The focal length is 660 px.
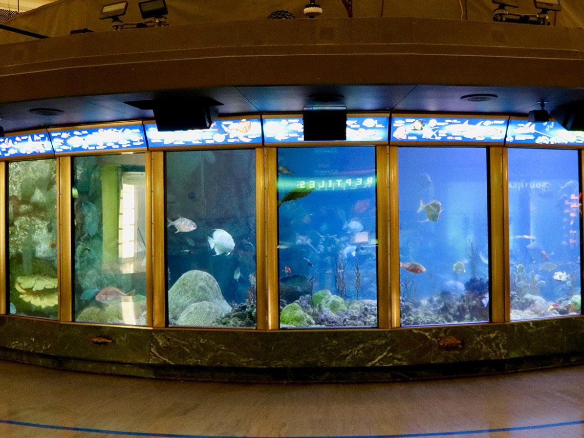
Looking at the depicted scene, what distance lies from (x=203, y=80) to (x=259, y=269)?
7.03 feet

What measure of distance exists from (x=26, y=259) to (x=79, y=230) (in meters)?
1.03

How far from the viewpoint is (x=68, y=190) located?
25.3ft

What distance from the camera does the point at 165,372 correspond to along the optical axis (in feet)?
23.2

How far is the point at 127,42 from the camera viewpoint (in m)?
6.09

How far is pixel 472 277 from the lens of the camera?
7.12m

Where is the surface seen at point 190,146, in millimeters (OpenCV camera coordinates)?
(-1081, -774, 7080)

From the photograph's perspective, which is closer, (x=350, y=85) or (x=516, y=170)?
(x=350, y=85)

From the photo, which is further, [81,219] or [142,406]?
[81,219]

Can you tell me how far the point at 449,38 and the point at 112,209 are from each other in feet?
13.4

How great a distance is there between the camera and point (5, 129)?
818cm

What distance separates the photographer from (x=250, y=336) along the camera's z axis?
6.82 m

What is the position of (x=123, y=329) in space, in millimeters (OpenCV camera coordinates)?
(-1794, 1177, 7257)

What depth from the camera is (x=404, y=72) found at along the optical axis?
5.58 meters

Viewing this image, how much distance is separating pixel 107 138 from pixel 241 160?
1.57 m

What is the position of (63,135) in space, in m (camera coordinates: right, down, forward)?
(-2.61, -0.96, 7.70)

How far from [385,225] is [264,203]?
128 cm

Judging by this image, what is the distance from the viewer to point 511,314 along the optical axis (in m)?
7.15

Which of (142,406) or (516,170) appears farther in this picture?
(516,170)

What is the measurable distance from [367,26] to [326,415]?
3.40 metres

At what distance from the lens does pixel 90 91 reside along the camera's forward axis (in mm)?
5947
